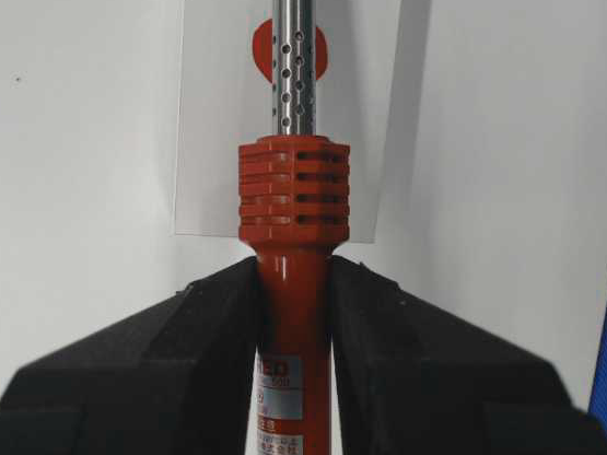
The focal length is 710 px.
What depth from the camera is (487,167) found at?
21.9 centimetres

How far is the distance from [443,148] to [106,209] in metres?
0.10

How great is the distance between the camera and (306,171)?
14.7 centimetres

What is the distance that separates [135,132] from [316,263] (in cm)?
7.7

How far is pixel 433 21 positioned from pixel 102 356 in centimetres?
15.6

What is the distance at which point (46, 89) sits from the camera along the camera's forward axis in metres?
0.19

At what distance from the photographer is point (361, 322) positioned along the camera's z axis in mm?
105

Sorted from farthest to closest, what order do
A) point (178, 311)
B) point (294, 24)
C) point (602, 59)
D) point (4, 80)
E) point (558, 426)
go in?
1. point (602, 59)
2. point (4, 80)
3. point (294, 24)
4. point (178, 311)
5. point (558, 426)

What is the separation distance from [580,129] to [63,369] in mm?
188

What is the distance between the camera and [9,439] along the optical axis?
0.07 metres

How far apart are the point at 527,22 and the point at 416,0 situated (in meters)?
0.04

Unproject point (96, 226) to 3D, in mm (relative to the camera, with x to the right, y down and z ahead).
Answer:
(-59, 0, 201)

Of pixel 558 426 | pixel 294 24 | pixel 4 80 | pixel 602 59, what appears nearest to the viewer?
pixel 558 426

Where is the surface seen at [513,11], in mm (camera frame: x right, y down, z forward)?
(62, -63, 211)

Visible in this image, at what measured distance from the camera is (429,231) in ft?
0.72

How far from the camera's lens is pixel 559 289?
23.2 cm

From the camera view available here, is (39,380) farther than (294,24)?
No

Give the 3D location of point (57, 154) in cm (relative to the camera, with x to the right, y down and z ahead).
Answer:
(-6.8, -2.0, 19.6)

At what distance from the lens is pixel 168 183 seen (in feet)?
0.67

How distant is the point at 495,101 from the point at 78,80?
12.1 cm

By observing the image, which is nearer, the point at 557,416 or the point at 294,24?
the point at 557,416

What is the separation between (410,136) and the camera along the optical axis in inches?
8.37

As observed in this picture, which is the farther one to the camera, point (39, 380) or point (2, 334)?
point (2, 334)
